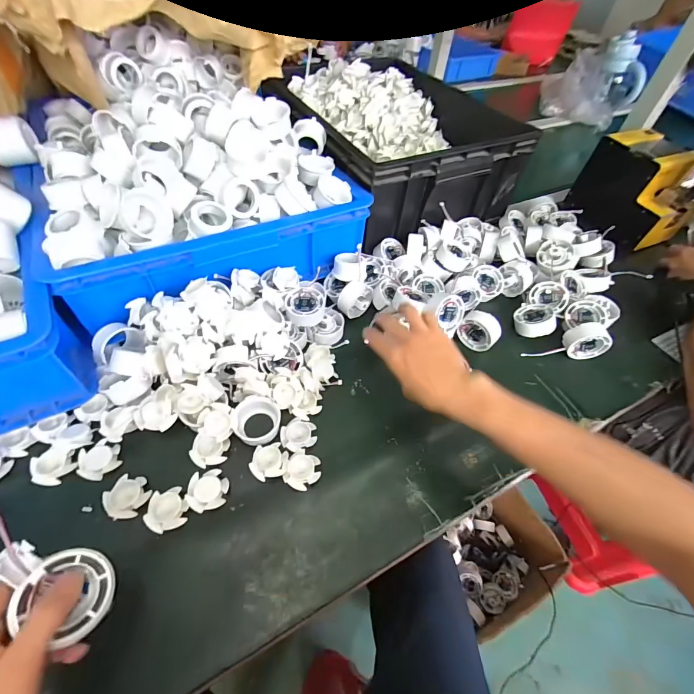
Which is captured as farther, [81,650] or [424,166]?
[424,166]

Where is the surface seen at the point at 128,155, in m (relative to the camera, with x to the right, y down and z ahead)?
(-0.265, -0.233, 0.431)

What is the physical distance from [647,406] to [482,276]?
0.44 m

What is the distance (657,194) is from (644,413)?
408 millimetres

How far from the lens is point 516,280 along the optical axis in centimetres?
56.3

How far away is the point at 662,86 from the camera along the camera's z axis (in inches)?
26.74

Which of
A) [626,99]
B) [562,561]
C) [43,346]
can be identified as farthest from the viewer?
[626,99]

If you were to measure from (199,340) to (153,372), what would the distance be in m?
0.06

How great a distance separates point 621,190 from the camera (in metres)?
0.66

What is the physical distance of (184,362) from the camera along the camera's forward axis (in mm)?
405

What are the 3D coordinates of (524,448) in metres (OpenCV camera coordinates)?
(0.159, 0.091, 0.318)

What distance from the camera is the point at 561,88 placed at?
1.11 metres

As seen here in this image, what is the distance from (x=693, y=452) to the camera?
61.7 centimetres

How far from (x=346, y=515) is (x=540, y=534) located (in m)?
0.71

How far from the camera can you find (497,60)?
1252mm

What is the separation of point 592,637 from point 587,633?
0.01m

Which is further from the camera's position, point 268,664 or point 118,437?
point 268,664

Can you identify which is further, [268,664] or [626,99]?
[626,99]

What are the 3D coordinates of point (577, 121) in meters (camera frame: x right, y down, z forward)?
(0.693, -0.681, 1.070)

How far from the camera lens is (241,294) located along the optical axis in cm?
46.7

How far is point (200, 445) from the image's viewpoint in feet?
1.28

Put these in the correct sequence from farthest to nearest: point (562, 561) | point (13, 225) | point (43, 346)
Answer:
point (562, 561) → point (13, 225) → point (43, 346)

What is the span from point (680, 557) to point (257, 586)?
0.33 meters
